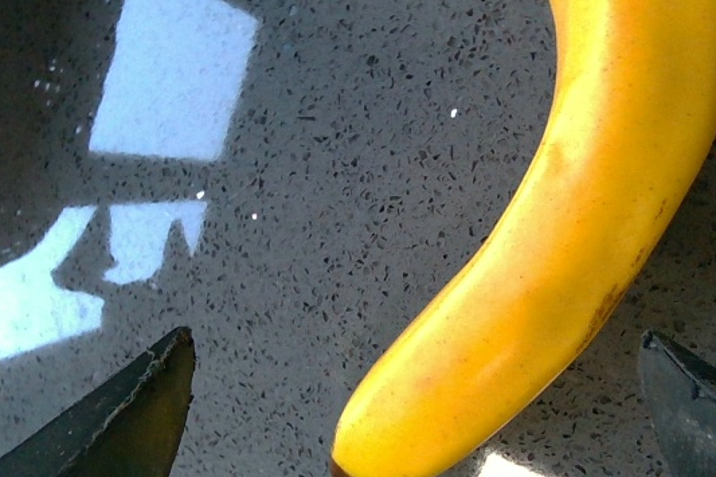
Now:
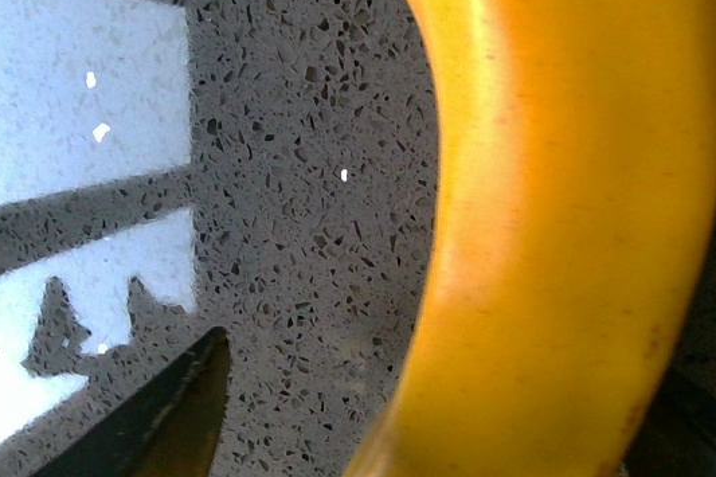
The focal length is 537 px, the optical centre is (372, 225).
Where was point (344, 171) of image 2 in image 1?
[454, 110]
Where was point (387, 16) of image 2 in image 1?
[513, 17]
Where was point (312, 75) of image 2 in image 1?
[452, 42]
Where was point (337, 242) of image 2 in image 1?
[435, 157]
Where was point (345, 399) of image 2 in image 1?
[405, 273]
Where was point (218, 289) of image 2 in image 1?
[336, 174]
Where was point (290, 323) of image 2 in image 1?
[383, 208]
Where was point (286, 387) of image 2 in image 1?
[364, 256]
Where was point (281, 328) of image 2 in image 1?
[374, 211]
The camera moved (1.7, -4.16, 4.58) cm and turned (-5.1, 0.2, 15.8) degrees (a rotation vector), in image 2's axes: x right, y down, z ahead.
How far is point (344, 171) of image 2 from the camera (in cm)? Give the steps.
In image 1: (454, 110)
Lens distortion: small
Corrected for the turn = (454, 110) rotated by (5.1, -0.2, -15.8) degrees = (412, 41)
Shift in y = 41 - 171 = -130 px
Pixels from centre = 41 - 225 = -184 px
Depth = (focal length * move down - pixels from centre * move ahead) / shift = (537 * (-4.16) - (-184) * 4.58) / (-130) = (-2233.92 - (-842.72)) / (-130) = -1391.2 / (-130) = 10.7 cm
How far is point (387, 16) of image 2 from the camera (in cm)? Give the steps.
In image 1: (513, 17)
Lens distortion: small
Corrected for the turn = (513, 17) rotated by (5.1, -0.2, -15.8) degrees = (446, -72)
Shift in y = -72 - 16 = -88 px
Pixels from centre = -72 - 225 = -297 px
Depth = (focal length * move down - pixels from centre * move ahead) / shift = (537 * (-4.16) - (-297) * 4.58) / (-88) = (-2233.92 - (-1360.26)) / (-88) = -873.66 / (-88) = 9.9 cm
